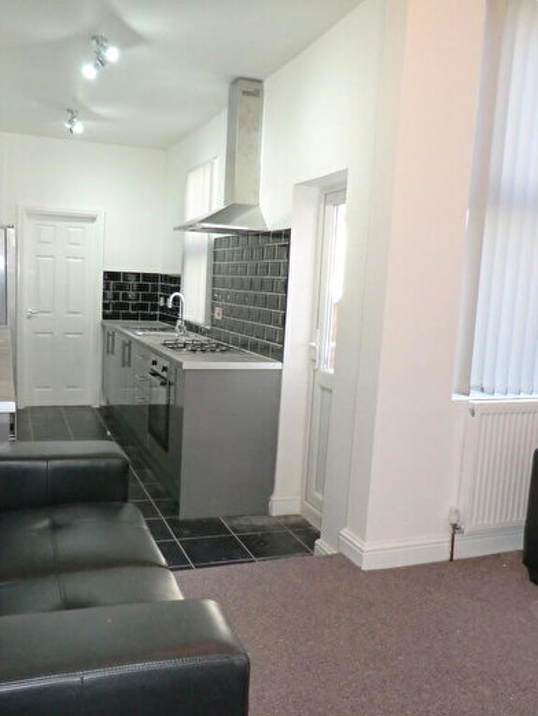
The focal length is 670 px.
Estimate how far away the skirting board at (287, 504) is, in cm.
391.4
